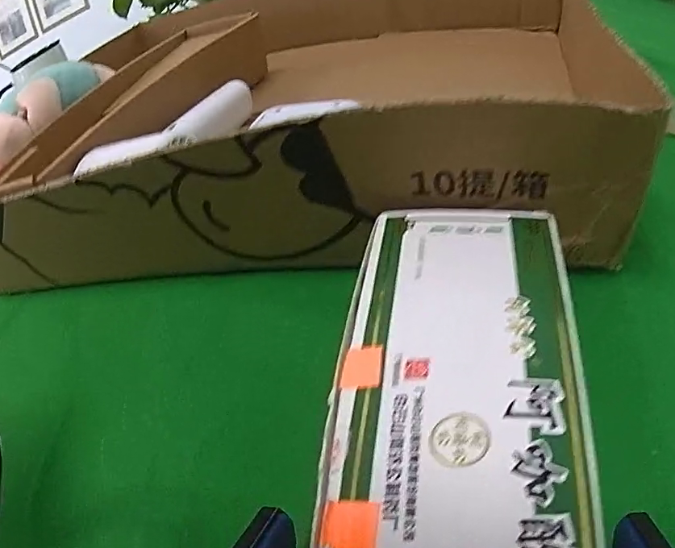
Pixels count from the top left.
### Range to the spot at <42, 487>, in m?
0.161 m

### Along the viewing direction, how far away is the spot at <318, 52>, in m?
0.445 m

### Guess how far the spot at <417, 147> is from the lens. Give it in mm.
149 mm

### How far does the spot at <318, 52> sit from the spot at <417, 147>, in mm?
346 mm

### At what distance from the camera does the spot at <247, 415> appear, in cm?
16.3 cm

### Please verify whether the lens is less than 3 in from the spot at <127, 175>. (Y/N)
N

